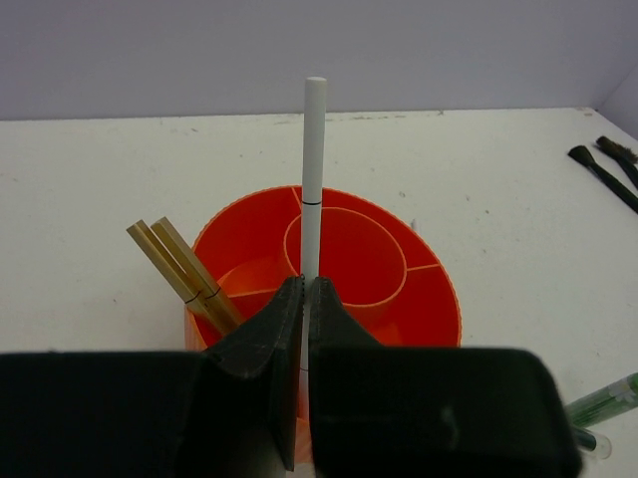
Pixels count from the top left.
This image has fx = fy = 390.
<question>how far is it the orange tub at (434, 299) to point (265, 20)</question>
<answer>32.6 centimetres.</answer>
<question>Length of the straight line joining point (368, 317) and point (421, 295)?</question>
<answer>6.3 centimetres.</answer>
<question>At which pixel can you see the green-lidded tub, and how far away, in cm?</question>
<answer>Not in the image.</answer>
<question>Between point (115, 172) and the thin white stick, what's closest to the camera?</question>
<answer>The thin white stick.</answer>
